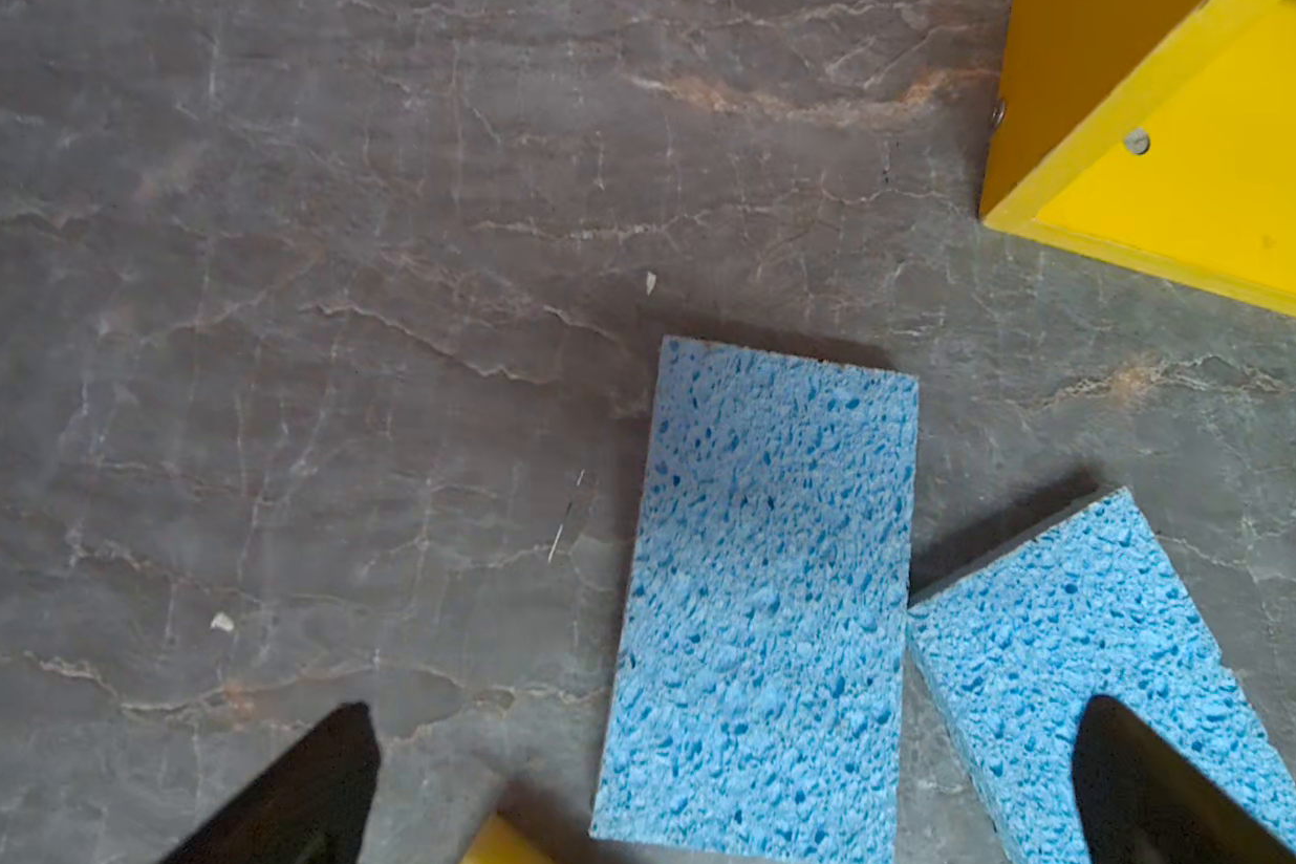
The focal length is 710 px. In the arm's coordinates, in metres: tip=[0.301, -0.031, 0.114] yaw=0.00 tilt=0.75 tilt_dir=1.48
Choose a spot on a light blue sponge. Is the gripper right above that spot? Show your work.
Light blue sponge: at (749, 763)
Going straight down, the gripper lands at: (686, 654)
Error right in the picture ≈ 0.017 m
Error up in the picture ≈ -0.025 m
Picture right, in the arm's axes = (cos(yaw), sin(yaw)) = (cos(0.00), sin(0.00)) = (1.000, 0.000)
Picture up, in the arm's axes = (-sin(yaw), cos(yaw)) = (0.000, 1.000)
Move = error right × picture right + error up × picture up = 0.017 × (1.000, 0.000) + (-0.025) × (0.000, 1.000) = (0.017, -0.025) m
New position = tip + move = (0.301, -0.031) + (0.017, -0.025) = (0.318, -0.056) m
Distance to move = √(0.017² + (-0.025)²) = 0.030 m
Lined up (within 0.02 m)? 0.030 ≥ 0.02, so no
